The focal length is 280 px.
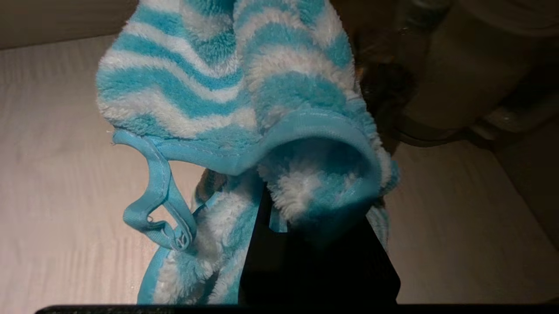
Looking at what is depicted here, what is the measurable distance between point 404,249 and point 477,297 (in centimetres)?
9.7

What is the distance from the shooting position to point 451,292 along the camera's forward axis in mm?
325

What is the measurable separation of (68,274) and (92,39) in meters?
0.354

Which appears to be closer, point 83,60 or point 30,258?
point 30,258

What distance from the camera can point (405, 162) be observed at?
38.5 cm

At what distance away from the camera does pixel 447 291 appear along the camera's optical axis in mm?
325

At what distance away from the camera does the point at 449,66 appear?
0.914 feet

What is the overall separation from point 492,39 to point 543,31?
3.6 centimetres

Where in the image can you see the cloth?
[236,96]

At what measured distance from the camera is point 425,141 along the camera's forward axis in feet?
1.265

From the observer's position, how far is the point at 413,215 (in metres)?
0.357

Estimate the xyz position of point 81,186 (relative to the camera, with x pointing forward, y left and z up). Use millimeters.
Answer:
(349, 249, -35)

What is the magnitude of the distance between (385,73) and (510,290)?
311 millimetres

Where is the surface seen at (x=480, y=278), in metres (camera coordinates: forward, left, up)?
(0.335, -0.242, -0.144)

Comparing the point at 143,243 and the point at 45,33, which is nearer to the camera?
the point at 143,243

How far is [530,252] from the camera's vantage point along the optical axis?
1.150 feet

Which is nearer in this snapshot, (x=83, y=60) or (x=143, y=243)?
(x=143, y=243)

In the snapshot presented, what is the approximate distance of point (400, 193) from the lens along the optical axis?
36.8 centimetres
